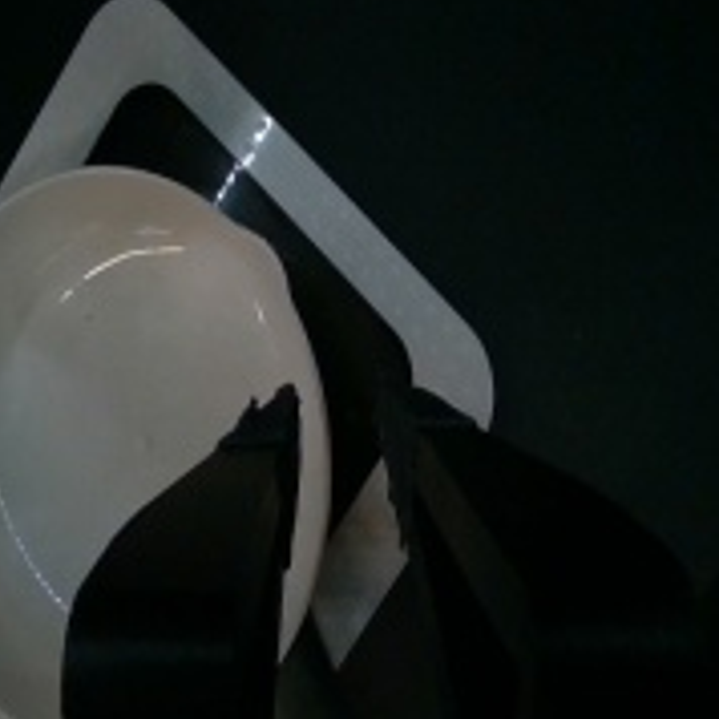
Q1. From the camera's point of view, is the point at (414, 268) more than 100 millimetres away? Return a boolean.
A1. true

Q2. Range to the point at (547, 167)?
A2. about 216 millimetres

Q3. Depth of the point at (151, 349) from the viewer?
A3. about 210 millimetres

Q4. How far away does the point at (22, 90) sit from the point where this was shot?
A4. about 237 millimetres

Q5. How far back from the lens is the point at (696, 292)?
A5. about 211 millimetres

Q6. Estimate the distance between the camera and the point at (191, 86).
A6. about 228 millimetres

